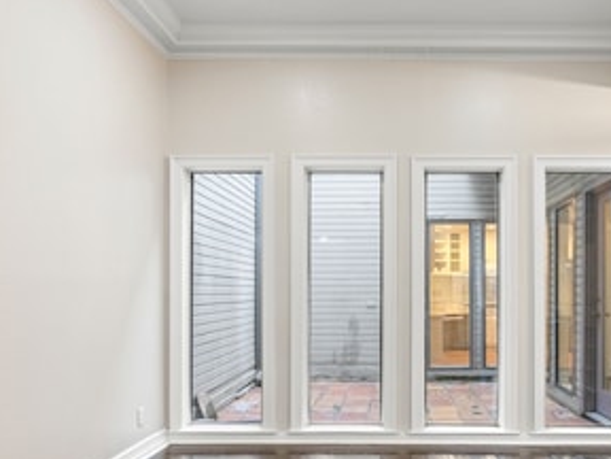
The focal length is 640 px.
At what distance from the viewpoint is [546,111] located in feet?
16.4

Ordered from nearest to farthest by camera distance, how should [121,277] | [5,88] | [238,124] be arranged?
[5,88] → [121,277] → [238,124]

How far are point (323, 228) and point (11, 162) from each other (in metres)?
2.49

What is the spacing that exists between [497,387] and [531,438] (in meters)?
0.48

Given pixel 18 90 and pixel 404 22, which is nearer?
pixel 18 90

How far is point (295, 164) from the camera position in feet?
17.2

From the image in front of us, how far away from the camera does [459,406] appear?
5.09 metres

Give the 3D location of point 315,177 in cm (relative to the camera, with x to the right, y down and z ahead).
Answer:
(10, -41, 533)

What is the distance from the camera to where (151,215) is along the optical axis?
509 cm

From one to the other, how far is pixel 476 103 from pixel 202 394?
10.7 ft

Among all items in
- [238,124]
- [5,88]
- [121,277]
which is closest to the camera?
[5,88]

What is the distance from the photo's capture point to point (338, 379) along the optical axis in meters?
5.20

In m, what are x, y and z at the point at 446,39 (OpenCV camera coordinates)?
(1.11, -1.45, 5.01)

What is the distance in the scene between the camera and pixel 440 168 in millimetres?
5112

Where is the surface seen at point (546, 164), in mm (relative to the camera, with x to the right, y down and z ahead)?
(1929, -516, 4957)

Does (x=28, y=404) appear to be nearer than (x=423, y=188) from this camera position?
Yes

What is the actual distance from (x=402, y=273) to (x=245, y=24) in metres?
2.24

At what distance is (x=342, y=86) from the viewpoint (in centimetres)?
524

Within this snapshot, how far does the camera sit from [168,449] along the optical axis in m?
5.02

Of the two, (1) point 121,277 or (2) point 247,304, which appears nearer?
(1) point 121,277

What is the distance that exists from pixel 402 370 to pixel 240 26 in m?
2.94

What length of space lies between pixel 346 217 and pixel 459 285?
108cm

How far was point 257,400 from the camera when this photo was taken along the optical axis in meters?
5.37
